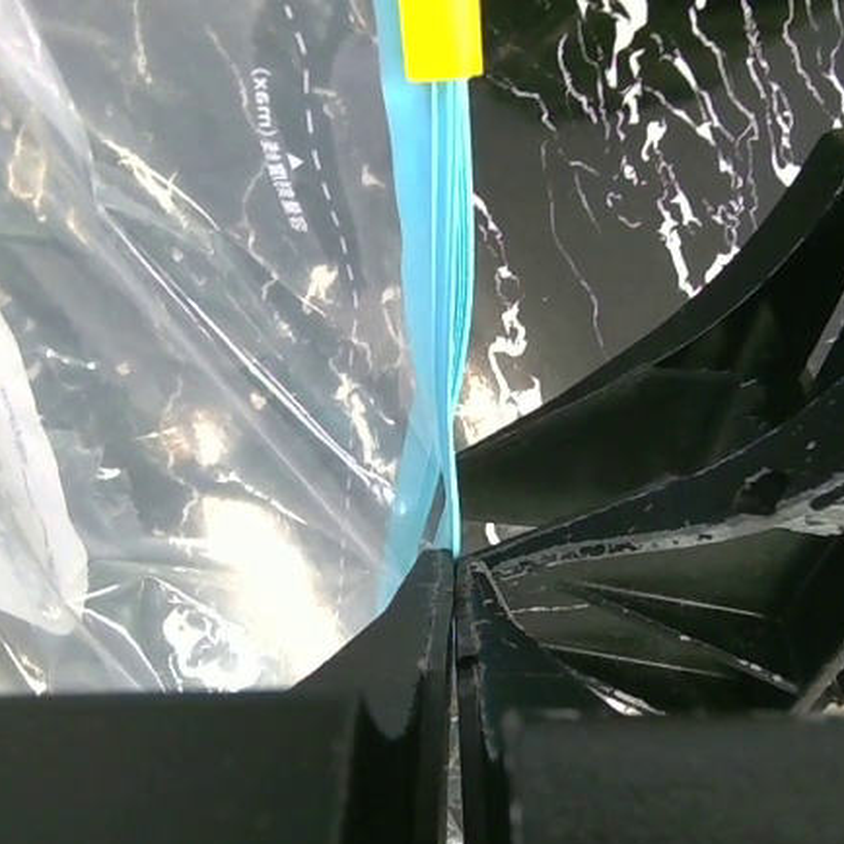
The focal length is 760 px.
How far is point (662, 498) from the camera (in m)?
0.14
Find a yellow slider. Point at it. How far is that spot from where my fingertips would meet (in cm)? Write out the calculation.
Where the fingertips would meet: pixel (455, 572), depth ≈ 14.9 cm
Yellow slider: pixel (426, 49), depth ≈ 10.3 cm
Forward = object depth − fingertip depth = 10.3 − 14.9 = -4.6 cm
Right of the fingertips ≈ -0.3 cm
Down from the fingertips ≈ -7.7 cm
Total distance = √(forward² + right² + down²) = √((-4.6)² + (-0.3)² + (-7.7)²) = 9.0 cm
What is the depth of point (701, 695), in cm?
16.1
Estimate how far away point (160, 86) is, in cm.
27.0
